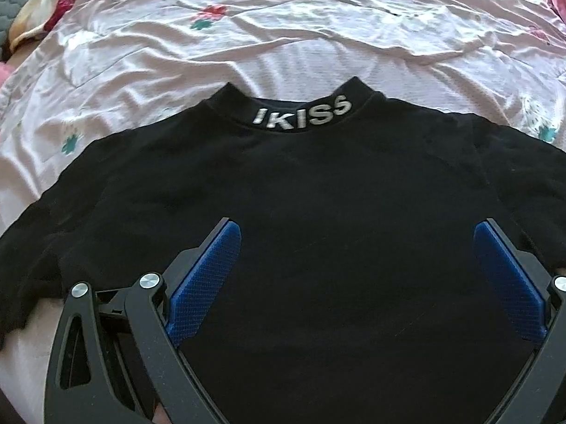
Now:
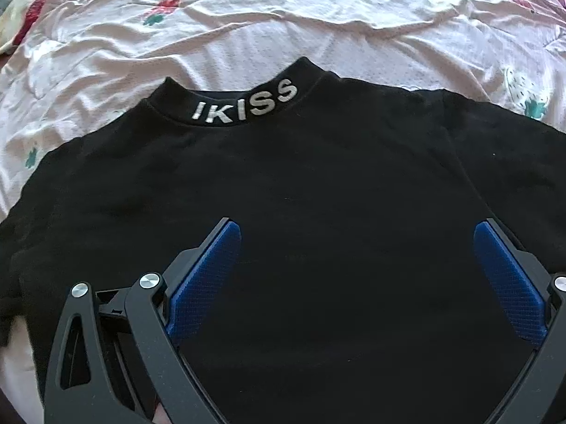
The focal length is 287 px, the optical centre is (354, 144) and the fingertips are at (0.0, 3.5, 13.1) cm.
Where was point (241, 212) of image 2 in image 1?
[293, 208]
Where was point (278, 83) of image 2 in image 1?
[335, 98]
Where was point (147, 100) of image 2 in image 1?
[208, 102]
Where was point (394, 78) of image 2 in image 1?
[430, 101]
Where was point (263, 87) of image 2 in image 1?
[322, 100]
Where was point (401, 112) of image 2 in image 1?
[438, 131]
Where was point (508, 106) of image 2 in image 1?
[524, 130]
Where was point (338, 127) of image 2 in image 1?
[386, 140]
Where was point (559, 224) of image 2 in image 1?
[564, 229]
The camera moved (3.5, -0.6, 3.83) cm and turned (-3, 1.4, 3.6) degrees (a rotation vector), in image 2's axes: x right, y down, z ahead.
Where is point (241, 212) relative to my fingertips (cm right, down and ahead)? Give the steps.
Match in image 1: (293, 208)
Lens distortion: too large to triangulate
Depth by eye ≈ 17.7 cm
Right of the camera ≈ -7.5 cm
Down from the camera ≈ 4.5 cm
Offset = (right, down, depth) - fingertips = (-7.5, 4.5, 17.7) - (0.0, 3.5, 13.1) = (-7.5, 1.0, 4.6) cm
Between the fingers? no
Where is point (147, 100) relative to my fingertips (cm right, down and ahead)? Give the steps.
Match in image 1: (208, 102)
Lens distortion: too large to triangulate
Depth by eye ≈ 20.7 cm
Right of the camera ≈ -18.6 cm
Down from the camera ≈ -4.0 cm
Offset = (right, down, depth) - fingertips = (-18.6, -4.0, 20.7) - (0.0, 3.5, 13.1) = (-18.6, -7.5, 7.6) cm
Between the fingers? no
